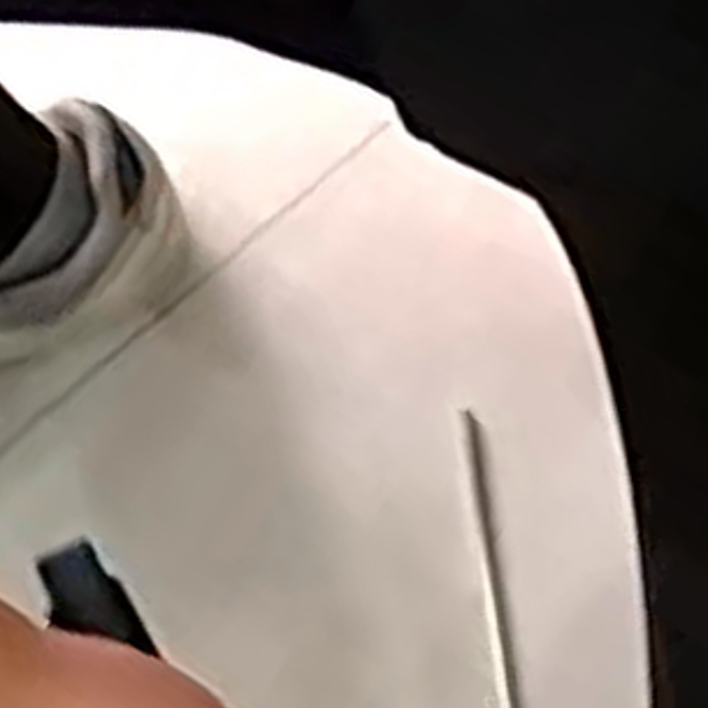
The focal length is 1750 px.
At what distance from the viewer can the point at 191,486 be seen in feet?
2.429

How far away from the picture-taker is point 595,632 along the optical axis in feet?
2.412

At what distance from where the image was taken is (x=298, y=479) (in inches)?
29.28

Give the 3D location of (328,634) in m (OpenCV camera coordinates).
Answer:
(-0.010, 0.113, 0.725)

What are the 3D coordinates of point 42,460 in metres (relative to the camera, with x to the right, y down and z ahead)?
(-0.130, 0.044, 0.742)

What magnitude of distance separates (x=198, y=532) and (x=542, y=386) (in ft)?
0.522

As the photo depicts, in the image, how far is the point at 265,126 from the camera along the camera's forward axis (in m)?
0.772

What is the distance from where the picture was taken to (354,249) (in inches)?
30.45

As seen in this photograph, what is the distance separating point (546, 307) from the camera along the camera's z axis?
76.6 cm

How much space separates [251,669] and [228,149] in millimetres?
221

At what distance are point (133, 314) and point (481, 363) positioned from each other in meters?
0.153

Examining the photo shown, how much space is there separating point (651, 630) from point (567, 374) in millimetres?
250

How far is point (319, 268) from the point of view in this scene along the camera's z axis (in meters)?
0.773

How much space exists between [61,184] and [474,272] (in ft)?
0.617

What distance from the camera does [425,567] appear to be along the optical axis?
73.8 centimetres

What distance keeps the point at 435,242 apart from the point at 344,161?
0.061m

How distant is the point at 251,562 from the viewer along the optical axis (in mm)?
731

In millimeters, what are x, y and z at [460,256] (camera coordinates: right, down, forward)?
(47, -43, 767)
